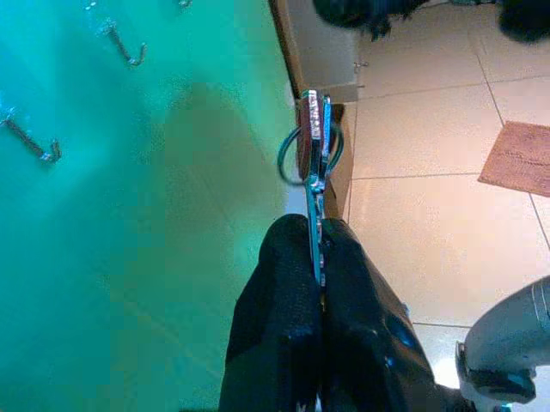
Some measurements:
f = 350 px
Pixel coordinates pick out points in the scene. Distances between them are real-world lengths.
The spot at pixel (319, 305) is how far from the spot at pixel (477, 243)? approx. 945 mm
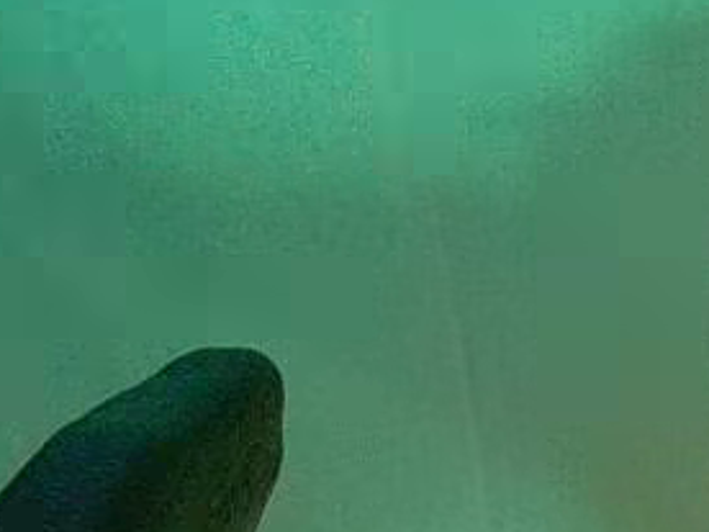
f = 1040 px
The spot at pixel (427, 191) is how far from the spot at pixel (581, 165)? approx. 31 mm
